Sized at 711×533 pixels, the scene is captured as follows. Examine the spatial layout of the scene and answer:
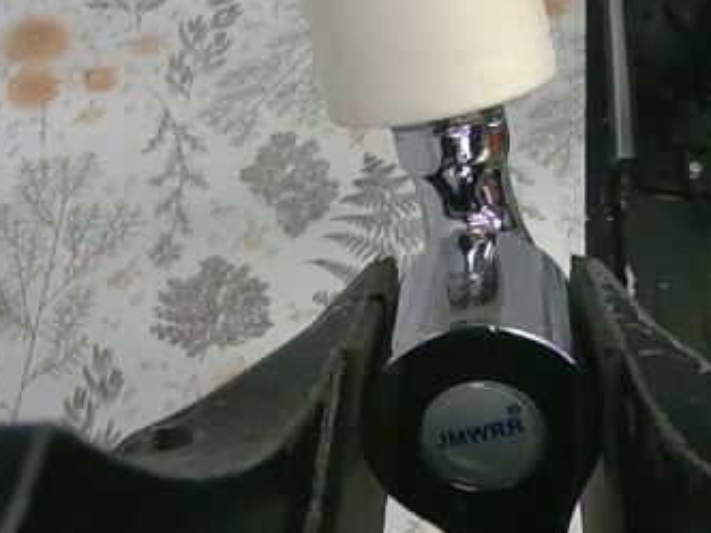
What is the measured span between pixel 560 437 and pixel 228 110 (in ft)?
1.539

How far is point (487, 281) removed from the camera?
0.112 meters

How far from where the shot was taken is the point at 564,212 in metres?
0.507

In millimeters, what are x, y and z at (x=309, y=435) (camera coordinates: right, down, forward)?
(-4, 15, 81)

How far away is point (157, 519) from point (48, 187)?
0.504 meters

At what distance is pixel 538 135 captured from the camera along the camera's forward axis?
0.535 meters

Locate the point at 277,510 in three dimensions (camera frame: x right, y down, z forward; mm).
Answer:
(-5, 15, 56)

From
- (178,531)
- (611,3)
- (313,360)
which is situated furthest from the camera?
(611,3)

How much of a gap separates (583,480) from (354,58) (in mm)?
65

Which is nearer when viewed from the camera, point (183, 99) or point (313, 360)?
point (313, 360)

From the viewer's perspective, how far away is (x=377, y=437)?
94mm

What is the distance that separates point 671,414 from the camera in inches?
3.09

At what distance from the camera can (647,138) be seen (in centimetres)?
52.2

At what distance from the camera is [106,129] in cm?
53.7

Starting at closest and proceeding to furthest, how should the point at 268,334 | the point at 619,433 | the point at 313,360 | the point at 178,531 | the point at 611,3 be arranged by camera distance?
the point at 178,531, the point at 619,433, the point at 313,360, the point at 268,334, the point at 611,3

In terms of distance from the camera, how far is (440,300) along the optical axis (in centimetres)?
11.0

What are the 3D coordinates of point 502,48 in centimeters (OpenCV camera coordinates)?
(2.1, -3.1, 11.6)

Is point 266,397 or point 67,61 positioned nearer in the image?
point 266,397

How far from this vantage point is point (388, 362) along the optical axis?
10.4cm

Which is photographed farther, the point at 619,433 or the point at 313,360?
the point at 313,360

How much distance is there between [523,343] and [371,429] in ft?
0.070

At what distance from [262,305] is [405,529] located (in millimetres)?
142

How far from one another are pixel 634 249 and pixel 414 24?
413 mm
